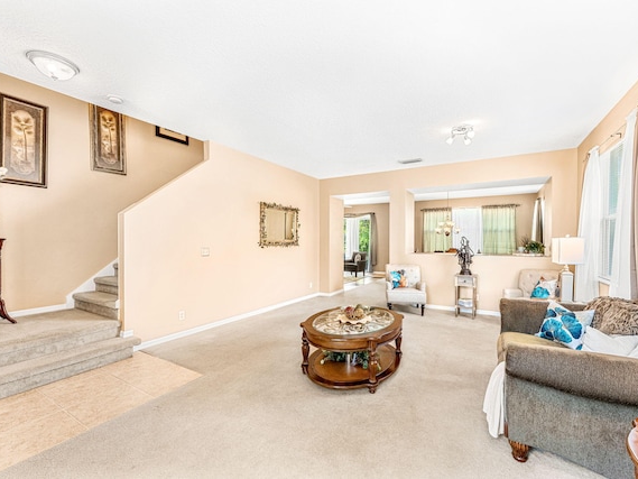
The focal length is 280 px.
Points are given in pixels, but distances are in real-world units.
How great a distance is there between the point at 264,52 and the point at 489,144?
351 centimetres

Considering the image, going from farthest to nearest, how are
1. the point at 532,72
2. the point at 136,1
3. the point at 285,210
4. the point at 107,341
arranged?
the point at 285,210
the point at 107,341
the point at 532,72
the point at 136,1

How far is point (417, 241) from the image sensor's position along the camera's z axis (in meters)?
9.11

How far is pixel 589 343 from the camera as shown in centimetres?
185

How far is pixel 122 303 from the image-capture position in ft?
11.0

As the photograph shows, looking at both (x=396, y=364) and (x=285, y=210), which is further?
(x=285, y=210)

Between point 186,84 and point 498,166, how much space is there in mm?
4756

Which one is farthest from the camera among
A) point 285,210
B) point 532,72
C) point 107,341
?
point 285,210

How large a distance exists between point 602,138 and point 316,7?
144 inches

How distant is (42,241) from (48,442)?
9.19 feet

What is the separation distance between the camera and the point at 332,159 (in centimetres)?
495

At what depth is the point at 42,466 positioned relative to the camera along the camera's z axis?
1706 millimetres

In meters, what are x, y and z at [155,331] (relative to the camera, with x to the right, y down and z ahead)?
(-2.07, 1.17, 3.61)

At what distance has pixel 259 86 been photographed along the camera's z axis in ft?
8.63

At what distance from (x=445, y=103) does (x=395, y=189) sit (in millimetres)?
2781

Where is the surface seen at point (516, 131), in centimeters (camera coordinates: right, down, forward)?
(261, -142, 353)

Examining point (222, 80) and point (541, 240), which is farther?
point (541, 240)

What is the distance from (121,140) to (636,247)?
6217 mm

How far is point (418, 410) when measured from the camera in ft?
7.02

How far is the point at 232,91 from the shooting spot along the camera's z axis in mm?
2735

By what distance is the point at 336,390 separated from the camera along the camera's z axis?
2.45 m

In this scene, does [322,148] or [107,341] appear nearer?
[107,341]

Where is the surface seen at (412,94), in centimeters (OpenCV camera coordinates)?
(93, -143, 270)
